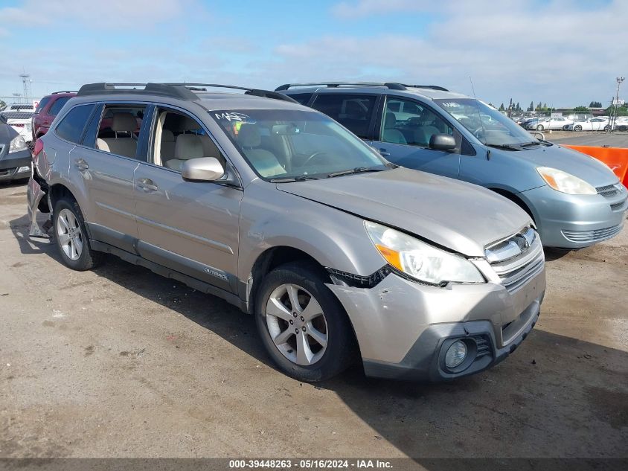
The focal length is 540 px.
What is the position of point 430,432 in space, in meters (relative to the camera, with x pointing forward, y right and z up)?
(2.96, 0.64, -1.09)

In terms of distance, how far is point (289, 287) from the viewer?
337 cm

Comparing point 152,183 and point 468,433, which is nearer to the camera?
point 468,433

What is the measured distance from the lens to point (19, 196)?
32.2 feet

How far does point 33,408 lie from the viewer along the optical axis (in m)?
3.13

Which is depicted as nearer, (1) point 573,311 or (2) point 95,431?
(2) point 95,431

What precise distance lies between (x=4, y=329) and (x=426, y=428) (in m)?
3.28

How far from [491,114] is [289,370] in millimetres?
4794

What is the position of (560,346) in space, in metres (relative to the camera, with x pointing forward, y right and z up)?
(4.00, 1.84, -0.83)

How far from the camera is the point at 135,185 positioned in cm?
440

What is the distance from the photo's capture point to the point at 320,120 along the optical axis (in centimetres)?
472

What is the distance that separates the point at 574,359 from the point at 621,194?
121 inches

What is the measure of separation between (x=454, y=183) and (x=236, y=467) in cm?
258

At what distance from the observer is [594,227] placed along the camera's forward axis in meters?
5.58

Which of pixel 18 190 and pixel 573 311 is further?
pixel 18 190

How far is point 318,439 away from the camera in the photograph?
2.89m

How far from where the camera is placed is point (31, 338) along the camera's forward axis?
4017 millimetres

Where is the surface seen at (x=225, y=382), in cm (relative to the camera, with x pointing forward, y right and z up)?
(344, -57, -94)

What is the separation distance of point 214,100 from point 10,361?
2394mm

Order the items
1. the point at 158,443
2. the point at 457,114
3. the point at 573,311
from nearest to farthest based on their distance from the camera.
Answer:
the point at 158,443
the point at 573,311
the point at 457,114

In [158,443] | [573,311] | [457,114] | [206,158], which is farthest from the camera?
[457,114]

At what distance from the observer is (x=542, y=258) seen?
3.69m

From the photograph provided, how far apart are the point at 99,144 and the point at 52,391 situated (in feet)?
8.30
